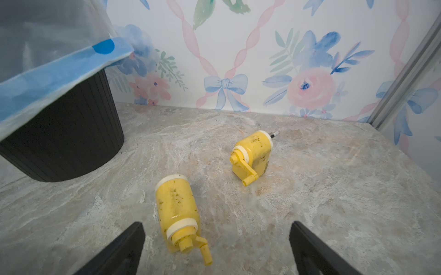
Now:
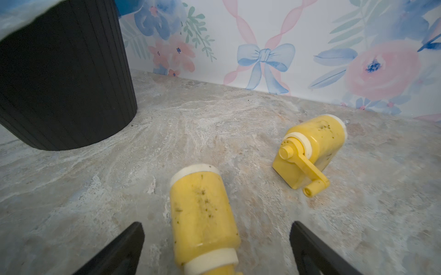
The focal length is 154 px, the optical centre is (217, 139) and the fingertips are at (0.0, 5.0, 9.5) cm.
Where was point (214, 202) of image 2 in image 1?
[181, 194]
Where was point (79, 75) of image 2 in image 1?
[81, 123]
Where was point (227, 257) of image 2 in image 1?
[189, 222]
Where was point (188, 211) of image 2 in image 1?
[166, 201]
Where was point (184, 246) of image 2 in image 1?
[165, 220]
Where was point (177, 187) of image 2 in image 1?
[159, 190]
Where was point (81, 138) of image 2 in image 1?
[82, 168]
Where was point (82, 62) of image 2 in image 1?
[84, 114]
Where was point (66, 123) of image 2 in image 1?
[70, 159]
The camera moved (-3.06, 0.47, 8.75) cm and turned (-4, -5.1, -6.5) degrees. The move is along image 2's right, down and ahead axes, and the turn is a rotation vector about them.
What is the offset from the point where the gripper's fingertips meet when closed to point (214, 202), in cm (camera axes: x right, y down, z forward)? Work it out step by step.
In image 1: (181, 194)
Lens distortion: small
Corrected for the turn = (181, 194) rotated by (4, 5.1, 6.5) degrees = (191, 178)
Parallax in y = 178 - 202 = -24 px
Pixels from centre = 178 - 139 = 39 px
Depth = (focal length * move down - pixels from centre * move ahead) / parallax = (154 * 0.47 - 39 * 8.75) / (-24) = (72.38 - 341.25) / (-24) = -268.87 / (-24) = 11.2 cm
Right of the camera ~ -0.2 cm
Down from the camera ~ 4.2 cm
From the fingertips = (right, down, depth) - fingertips = (-0.2, 4.2, 11.2) - (0.0, 5.0, 9.5) = (-0.2, -0.8, 1.7) cm
Is that point where the fingertips would close? no
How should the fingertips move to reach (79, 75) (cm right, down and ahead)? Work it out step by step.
In image 1: (81, 123)
Lens distortion: small
Corrected for the turn = (81, 123) rotated by (4, 5.1, 6.5) degrees = (105, 100)
Parallax in x = 105 - 79 = 26 px
Pixels from centre = 105 - 217 = -112 px
Depth = (focal length * move right - pixels from centre * move ahead) / parallax = (154 * (-3.06) - (-112) * 8.75) / 26 = (-471.24 - (-980)) / 26 = 508.76 / 26 = 19.6 cm
Right of the camera ~ -17.6 cm
Down from the camera ~ -7.7 cm
From the fingertips = (right, down, depth) - fingertips = (-17.6, -7.7, 19.6) - (0.0, 5.0, 9.5) = (-17.6, -12.7, 10.1) cm
Is that point where the fingertips would close? no
